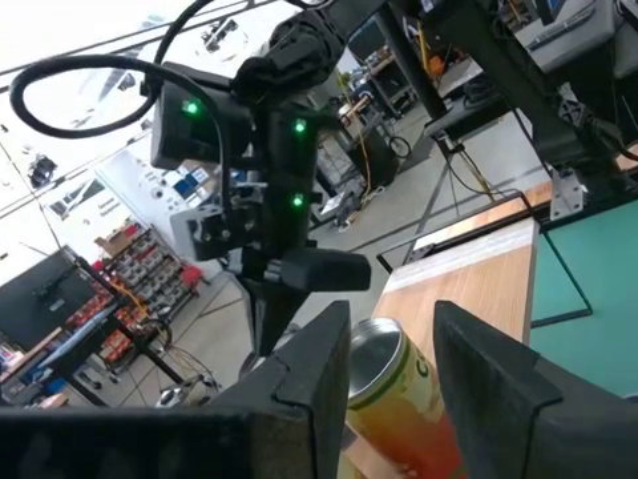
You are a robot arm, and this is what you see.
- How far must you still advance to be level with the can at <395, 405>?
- About 10.3 cm.
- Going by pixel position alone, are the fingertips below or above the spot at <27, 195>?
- Below.
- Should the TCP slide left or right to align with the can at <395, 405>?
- Right.
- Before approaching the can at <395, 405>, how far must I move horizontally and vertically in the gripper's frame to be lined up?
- Right by 1.3 cm, then down by 11.6 cm.
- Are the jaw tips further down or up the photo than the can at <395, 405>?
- Up.
